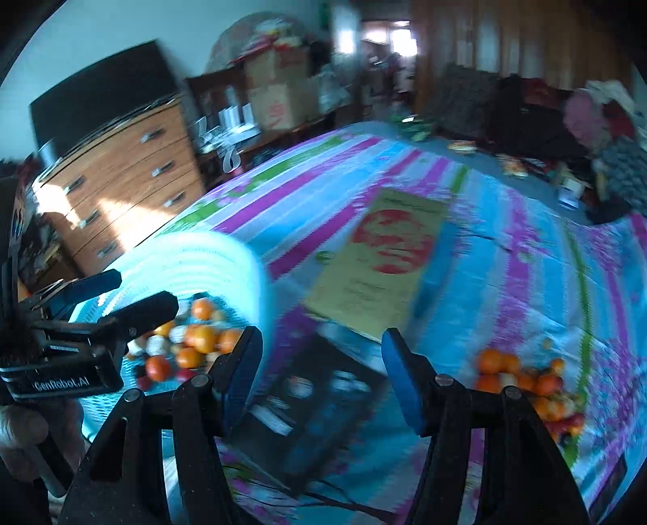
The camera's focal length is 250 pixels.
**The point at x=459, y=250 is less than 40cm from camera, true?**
No.

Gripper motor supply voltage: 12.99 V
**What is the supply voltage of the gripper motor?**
The gripper motor supply voltage is 12.99 V.

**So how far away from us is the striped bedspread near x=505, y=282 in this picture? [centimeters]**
40.6cm.

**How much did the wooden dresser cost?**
Can't tell from the photo.

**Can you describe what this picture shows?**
Black gripper jaws reach over a bed with a colorful striped cover, where small orange fruits, a round light-blue basket and some flat packages lie, with a wooden dresser and clutter behind.

